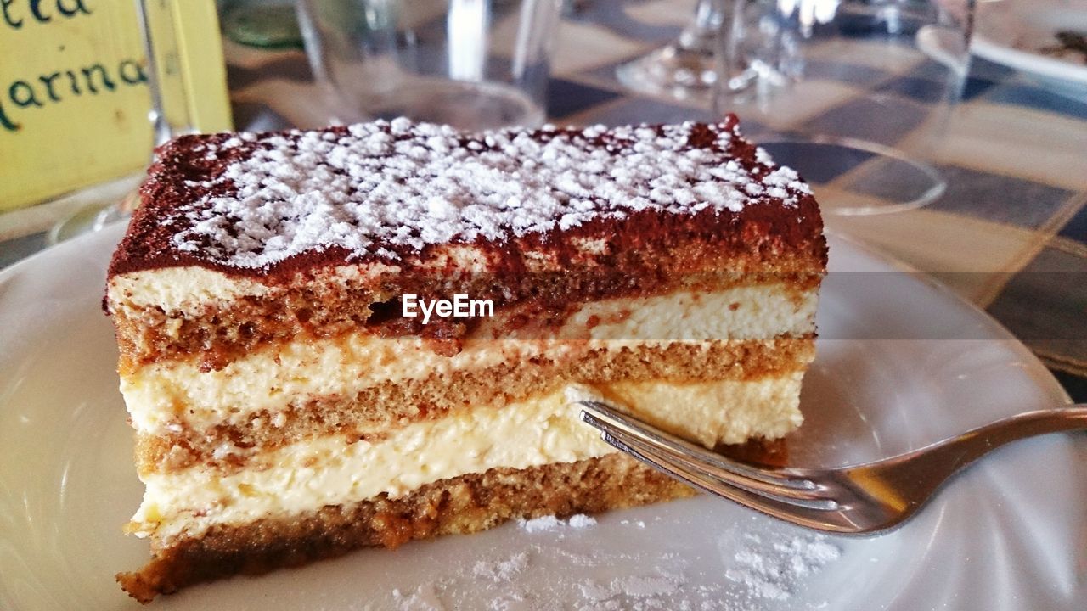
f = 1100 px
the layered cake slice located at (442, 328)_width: 5.8 centimeters
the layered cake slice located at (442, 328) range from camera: 14.9 centimeters
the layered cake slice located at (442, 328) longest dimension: 10.0 centimeters
